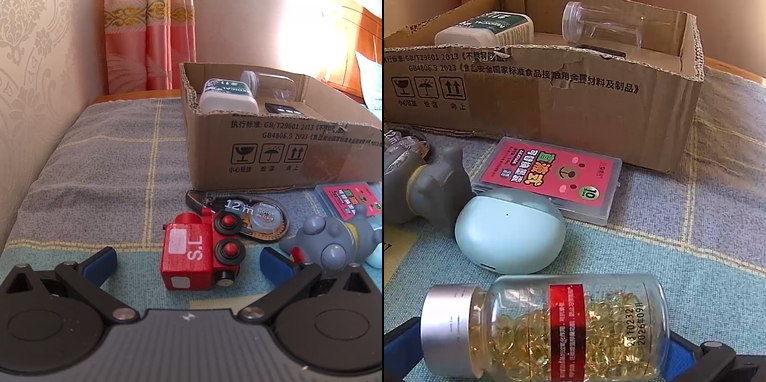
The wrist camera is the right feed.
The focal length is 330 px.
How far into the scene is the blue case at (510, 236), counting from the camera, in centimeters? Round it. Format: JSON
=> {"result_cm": 16}
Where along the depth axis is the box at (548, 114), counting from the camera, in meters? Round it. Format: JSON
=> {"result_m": 0.22}
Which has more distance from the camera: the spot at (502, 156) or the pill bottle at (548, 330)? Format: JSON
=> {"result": "spot at (502, 156)"}
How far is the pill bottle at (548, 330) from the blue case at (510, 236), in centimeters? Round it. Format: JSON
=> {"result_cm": 7}
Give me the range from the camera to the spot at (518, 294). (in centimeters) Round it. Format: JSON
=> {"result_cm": 11}
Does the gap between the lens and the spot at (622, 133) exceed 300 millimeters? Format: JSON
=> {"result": false}
